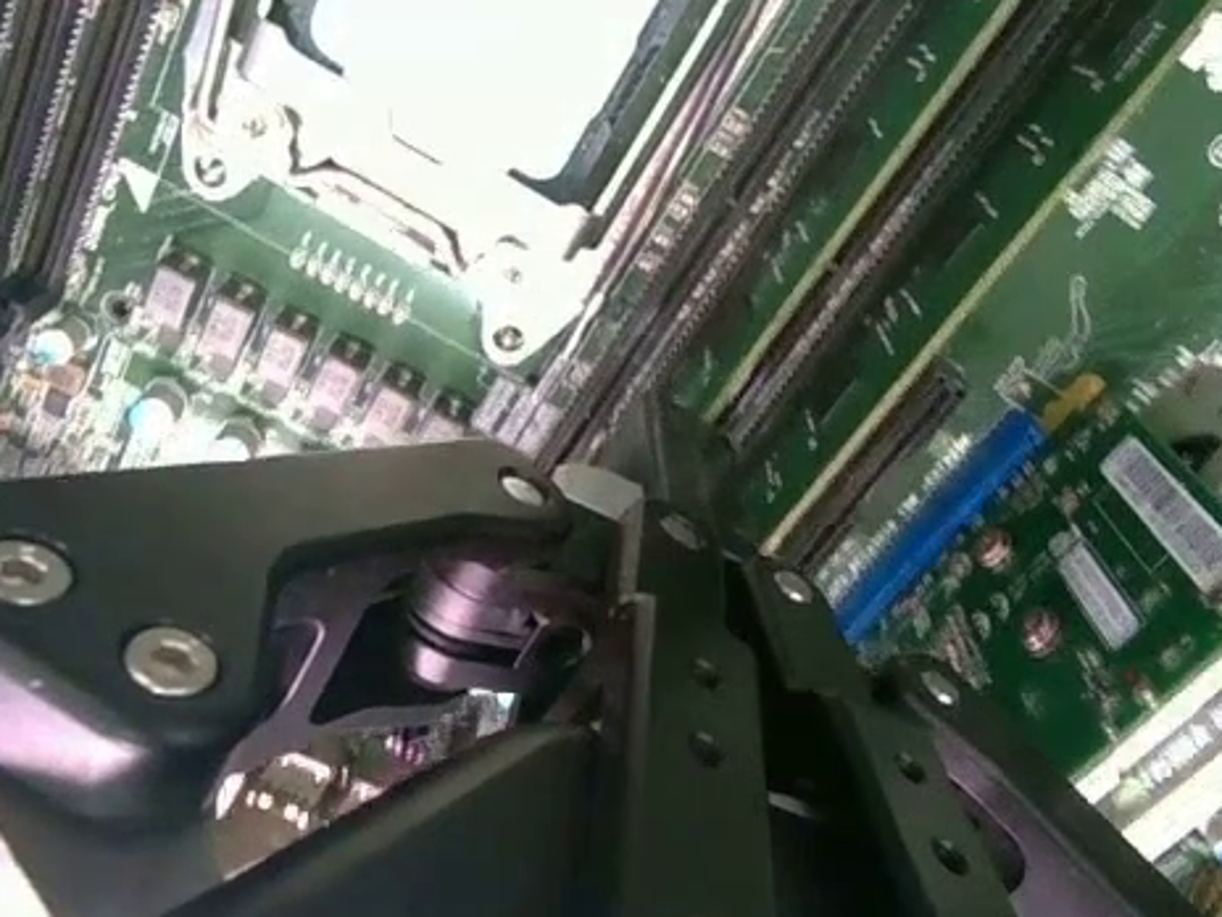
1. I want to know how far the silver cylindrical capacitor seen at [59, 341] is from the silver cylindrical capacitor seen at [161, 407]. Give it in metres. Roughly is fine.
0.02m
